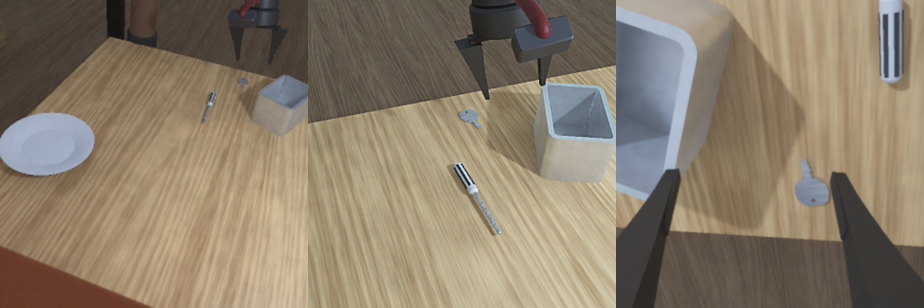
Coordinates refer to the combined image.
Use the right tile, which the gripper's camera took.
1. Based on this photo, what's the distance between the bin at [628, 78] and the key at [810, 188], in mm? Roughly is fine. Number only.
172
2. I wonder if the key at [810, 188] is further away from the camera than the screwdriver at [890, 5].
Yes.
3. The bin at [628, 78] — depth, in mm? Roughly is fine. Number only.
253
4. How far does the point at [695, 83] lie from the point of view of this shot, in mm? Roughly is fine. Number only.
176
5. Give the 3D distance separating the screwdriver at [890, 5] and the point at [707, 182]. Use mm. Roughly is fine. Number only.
202
6. Report the point-to-point distance between the point at [780, 95] and the point at [719, 102]. Use mm. Roughly is fine. Number only.
49
7. How far does the point at [780, 95] lie from the point of view of this shot, in mm? Roughly is fine. Number only.
245
